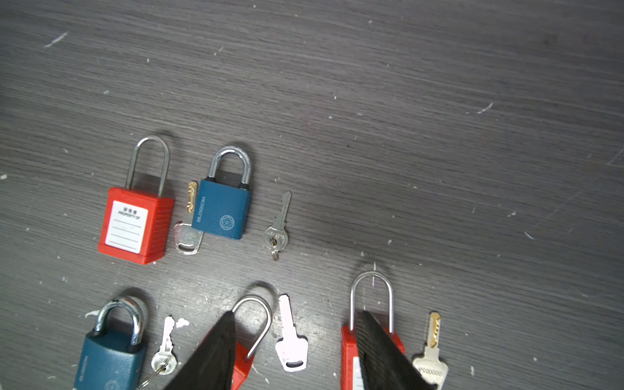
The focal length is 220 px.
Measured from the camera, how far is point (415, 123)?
160mm

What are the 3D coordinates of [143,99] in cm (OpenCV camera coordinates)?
(-12.5, -7.3, 17.7)

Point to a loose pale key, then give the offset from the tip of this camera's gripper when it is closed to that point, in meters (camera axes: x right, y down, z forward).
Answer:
(290, 340), offset (-0.005, 0.051, 0.071)

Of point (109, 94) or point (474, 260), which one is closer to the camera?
point (474, 260)

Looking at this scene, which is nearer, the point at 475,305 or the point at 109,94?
the point at 475,305

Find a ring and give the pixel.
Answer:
(275, 254)

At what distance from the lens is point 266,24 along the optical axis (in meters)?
0.17

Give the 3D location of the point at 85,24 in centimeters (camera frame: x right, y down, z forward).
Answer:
(-17.5, -13.4, 18.0)

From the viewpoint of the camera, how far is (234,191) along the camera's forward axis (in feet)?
0.51

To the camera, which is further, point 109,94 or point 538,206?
point 109,94

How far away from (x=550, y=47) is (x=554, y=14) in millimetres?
22

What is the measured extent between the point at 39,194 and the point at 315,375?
0.869 feet

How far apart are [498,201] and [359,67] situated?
5.31 inches

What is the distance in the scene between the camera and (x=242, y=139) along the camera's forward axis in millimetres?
170

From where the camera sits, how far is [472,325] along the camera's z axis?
0.16m

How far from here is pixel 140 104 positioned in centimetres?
17.7

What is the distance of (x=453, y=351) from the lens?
0.517 feet

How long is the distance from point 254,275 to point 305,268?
0.130 feet

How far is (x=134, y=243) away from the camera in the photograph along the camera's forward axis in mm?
156
